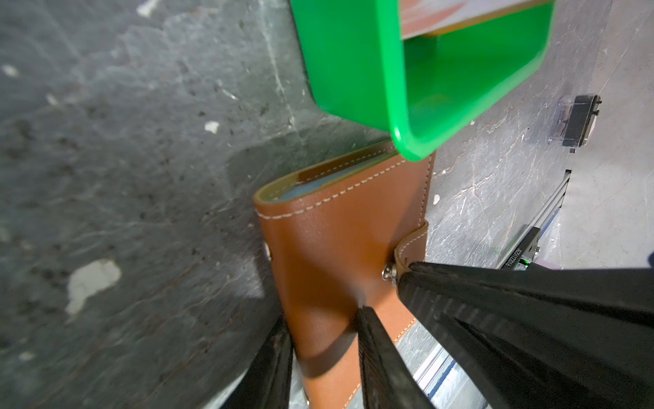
[INFO] the spot at [286, 140] depth estimate: 7.6 centimeters
[INFO] lens-to-spot at [162, 342] distance: 6.8 centimeters
[INFO] sensor-to-spot at [322, 276] distance: 7.6 centimeters
[INFO] the spot at [227, 306] z-depth: 7.7 centimeters
[INFO] measured depth of the spot at [339, 283]: 8.3 centimeters
[INFO] the spot at [322, 276] ↔ the spot at [286, 140] distance: 4.4 centimeters
[INFO] sensor-to-spot at [276, 65] distance: 6.9 centimeters
